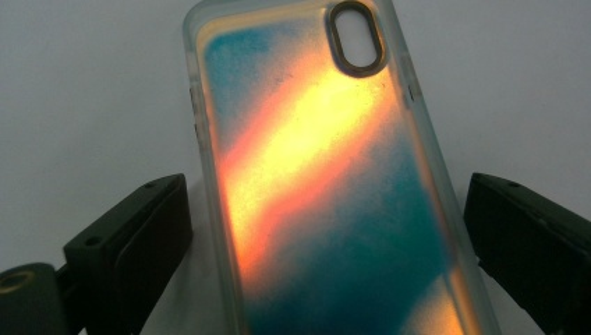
Please tell me the depth of the case at column 328, row 182 as seen from the camera. In cm, please. Round it. Spell it out. ten centimetres
Distance from the case at column 328, row 182 to the spot at column 528, row 39 (cm)? Round it. Spell it out. ten centimetres
How far into the scene is the spot at column 191, row 80, counting from the camera (cm)? Round it. Spell it out. eleven centimetres
Can you tell how far the spot at column 542, row 21 is from the camera (cm)? Round it. Spell it out. twelve centimetres
Tell me how far into the scene the spot at column 411, row 237 sits, measured from the camera. In cm, please. Round it. Spell it out. ten centimetres
depth of the spot at column 420, row 278
In cm, please. Round it. Spell it out. ten centimetres
